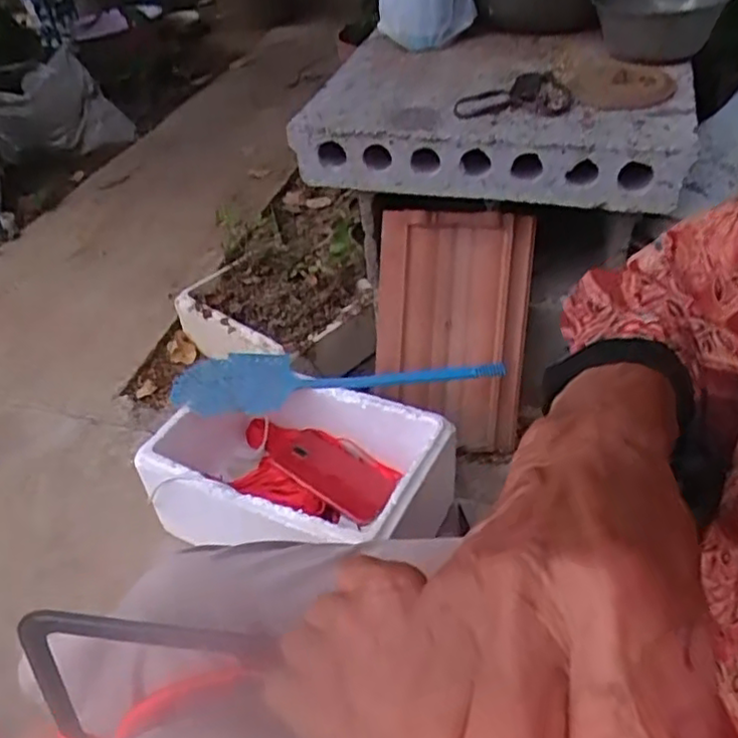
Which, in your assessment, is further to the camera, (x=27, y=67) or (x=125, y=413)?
(x=27, y=67)

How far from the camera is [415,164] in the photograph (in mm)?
868

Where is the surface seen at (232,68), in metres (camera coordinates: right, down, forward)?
(-0.452, -0.995, 2.283)

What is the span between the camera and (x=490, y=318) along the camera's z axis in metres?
0.991

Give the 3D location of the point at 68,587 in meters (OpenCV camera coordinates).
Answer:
(-0.398, 0.290, 0.912)

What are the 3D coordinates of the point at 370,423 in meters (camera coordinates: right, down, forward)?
(0.002, 0.072, 0.908)

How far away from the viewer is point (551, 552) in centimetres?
18.0

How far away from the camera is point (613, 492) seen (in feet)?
0.669

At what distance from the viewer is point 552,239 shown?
992 mm

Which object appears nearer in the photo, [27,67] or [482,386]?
[482,386]

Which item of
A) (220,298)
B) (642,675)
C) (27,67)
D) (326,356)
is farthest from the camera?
(27,67)

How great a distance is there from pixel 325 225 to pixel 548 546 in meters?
1.438

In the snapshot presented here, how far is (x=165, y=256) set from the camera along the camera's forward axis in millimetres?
1534

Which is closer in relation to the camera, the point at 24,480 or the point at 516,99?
the point at 516,99

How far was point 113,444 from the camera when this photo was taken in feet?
3.614

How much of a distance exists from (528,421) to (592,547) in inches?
36.32

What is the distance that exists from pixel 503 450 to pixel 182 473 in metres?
0.468

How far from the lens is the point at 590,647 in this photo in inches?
6.40

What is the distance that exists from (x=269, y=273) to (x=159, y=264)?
1.196 feet

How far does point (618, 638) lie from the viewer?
16.1cm

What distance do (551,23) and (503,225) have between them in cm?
33.6

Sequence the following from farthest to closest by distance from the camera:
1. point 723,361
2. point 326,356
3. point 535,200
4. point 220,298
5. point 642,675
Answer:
point 220,298 > point 326,356 > point 535,200 > point 723,361 > point 642,675

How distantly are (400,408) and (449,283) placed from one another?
8.32 inches
